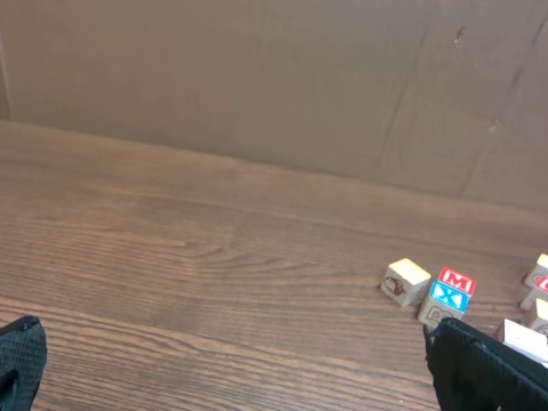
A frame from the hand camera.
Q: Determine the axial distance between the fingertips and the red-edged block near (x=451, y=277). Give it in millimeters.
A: 218
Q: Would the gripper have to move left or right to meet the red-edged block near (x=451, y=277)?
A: right
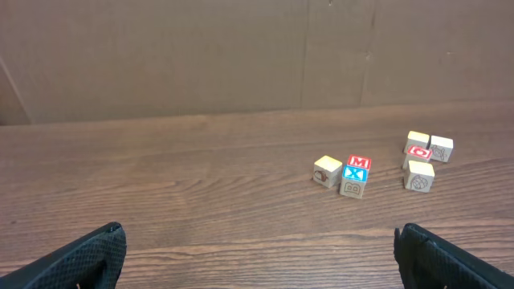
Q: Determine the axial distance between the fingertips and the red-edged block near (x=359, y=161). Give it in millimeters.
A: 254
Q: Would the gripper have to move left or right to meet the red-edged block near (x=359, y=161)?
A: right
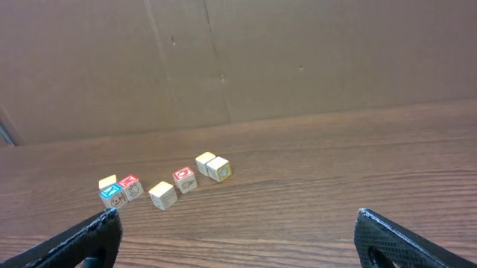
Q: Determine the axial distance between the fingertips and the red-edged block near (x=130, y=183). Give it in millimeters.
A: 278
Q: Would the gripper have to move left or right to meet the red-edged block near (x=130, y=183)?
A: left
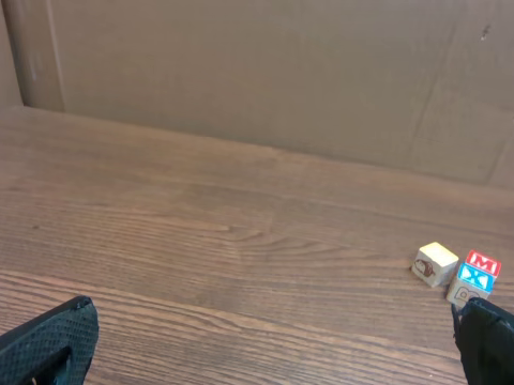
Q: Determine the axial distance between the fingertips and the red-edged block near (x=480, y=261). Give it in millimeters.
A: 216
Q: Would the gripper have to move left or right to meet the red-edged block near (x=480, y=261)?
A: right
